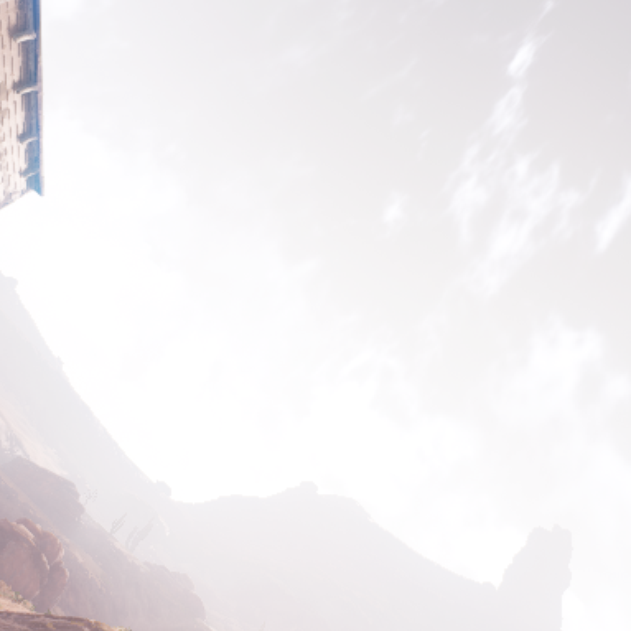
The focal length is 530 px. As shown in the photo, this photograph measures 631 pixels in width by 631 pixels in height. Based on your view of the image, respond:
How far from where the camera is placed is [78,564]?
66.6 metres

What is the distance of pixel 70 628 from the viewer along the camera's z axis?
19554mm

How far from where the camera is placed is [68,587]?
6339cm

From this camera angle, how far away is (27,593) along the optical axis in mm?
41896

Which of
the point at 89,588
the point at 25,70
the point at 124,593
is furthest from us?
the point at 124,593

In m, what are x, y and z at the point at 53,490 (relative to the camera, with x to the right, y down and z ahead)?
(-35.12, 22.32, 71.74)

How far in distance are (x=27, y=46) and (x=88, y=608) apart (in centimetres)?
6794

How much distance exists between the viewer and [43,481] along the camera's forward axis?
71.6 meters

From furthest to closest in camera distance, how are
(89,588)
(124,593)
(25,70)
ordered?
(124,593) → (89,588) → (25,70)

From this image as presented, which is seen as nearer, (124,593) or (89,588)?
(89,588)

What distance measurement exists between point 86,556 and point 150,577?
9.69 meters

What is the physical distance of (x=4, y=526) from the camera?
141 feet

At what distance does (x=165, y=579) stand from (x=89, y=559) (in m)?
12.6

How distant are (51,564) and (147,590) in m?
31.0

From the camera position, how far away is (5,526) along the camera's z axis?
4308 cm

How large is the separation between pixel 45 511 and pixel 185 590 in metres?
22.6

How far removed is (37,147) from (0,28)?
503 cm

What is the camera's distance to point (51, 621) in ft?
64.9

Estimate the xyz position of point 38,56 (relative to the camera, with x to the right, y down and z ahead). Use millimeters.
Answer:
(-7018, -6582, 11982)

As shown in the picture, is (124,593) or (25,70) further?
(124,593)

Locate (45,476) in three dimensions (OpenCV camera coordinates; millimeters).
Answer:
(-36429, 20730, 71836)

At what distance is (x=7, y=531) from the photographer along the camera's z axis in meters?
42.8
